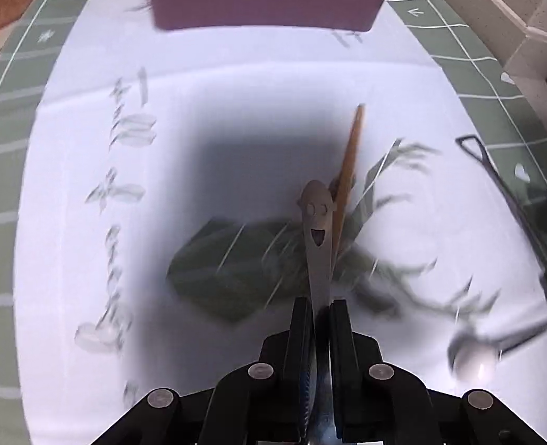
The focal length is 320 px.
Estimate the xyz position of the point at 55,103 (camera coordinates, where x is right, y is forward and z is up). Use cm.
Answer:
(-14.9, 16.9, 7.7)

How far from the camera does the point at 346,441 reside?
67mm

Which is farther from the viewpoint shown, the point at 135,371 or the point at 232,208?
the point at 232,208

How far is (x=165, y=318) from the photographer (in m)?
0.130

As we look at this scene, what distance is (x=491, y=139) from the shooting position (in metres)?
0.186

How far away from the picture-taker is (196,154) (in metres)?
0.163

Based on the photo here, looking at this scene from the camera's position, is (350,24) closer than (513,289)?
No

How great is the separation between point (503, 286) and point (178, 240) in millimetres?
172

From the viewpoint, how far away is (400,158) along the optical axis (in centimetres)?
17.2

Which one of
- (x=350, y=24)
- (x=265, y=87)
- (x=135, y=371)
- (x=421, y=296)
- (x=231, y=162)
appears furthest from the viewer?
(x=350, y=24)

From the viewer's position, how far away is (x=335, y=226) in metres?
0.152

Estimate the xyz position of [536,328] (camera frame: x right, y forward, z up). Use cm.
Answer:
(14.9, 13.3, -6.3)

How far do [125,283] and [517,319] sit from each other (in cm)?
20.3

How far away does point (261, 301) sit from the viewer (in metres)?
0.136

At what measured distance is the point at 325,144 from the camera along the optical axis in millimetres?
171

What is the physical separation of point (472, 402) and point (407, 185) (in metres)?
0.128

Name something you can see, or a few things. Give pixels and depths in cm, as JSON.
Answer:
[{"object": "white spoon", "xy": [472, 354], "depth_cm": 12.7}, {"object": "smiley-face handle", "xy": [318, 236], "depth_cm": 14.4}, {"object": "wooden chopstick", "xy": [347, 173], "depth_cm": 16.5}]

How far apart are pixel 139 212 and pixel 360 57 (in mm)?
182
